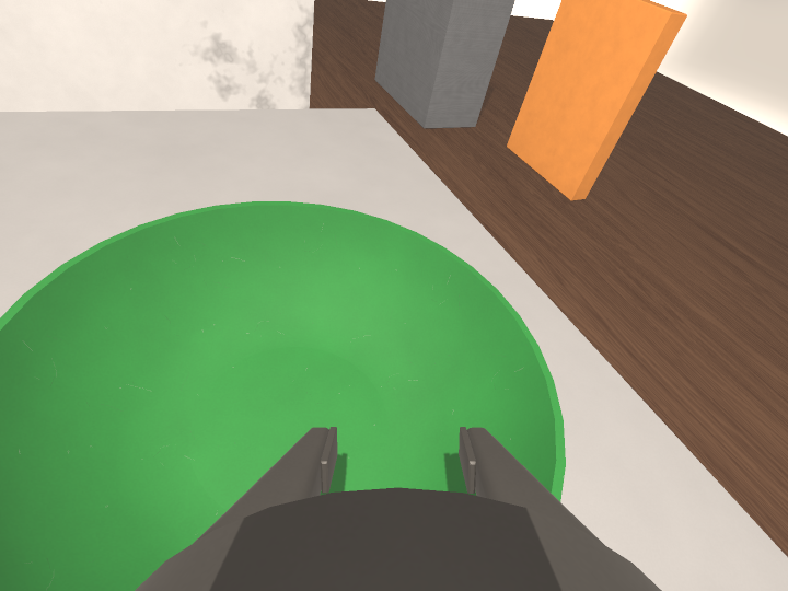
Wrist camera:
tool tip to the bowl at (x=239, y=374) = 8 cm.
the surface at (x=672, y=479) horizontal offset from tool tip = 12 cm to the right.
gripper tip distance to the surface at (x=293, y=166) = 24 cm.
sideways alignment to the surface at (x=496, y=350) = 4 cm to the right.
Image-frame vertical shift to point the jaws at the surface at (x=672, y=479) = Down.
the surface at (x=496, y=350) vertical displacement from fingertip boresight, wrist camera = 1 cm up.
